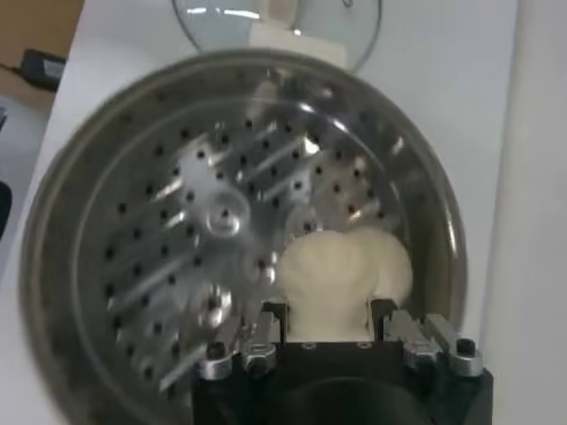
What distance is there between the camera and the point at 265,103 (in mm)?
332

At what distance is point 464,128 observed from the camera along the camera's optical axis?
0.542m

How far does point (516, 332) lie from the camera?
51.4 centimetres

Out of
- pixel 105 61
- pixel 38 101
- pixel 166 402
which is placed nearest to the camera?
pixel 166 402

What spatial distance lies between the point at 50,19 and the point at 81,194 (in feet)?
3.733

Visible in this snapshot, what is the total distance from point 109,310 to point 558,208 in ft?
1.881

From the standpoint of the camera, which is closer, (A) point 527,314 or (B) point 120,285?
(B) point 120,285

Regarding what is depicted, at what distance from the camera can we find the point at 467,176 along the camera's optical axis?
0.533 metres

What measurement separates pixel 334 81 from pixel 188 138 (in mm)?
129

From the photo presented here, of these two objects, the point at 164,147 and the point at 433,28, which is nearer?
the point at 164,147

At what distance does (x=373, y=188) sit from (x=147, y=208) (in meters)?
0.195

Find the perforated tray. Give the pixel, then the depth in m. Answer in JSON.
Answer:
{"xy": [186, 243], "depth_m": 0.316}

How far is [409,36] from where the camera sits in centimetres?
54.5

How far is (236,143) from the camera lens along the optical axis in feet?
1.088

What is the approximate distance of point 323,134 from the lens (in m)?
0.344

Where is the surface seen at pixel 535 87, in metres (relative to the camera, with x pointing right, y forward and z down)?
(0.385, 0.554, -0.192)

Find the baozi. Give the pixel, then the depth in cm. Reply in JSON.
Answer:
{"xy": [325, 283], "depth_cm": 22.7}

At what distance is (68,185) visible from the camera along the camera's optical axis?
260 millimetres

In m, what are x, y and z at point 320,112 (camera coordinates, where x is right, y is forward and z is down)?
(0.033, 0.332, -0.087)
